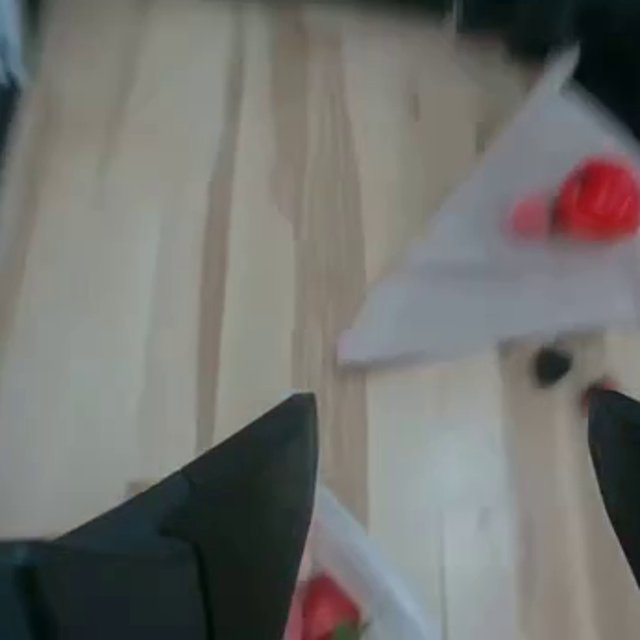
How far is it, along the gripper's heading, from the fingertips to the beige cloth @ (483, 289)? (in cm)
29.8 cm.
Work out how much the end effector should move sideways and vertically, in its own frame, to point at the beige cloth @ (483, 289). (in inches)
1.9 in to the right and 3.0 in down.
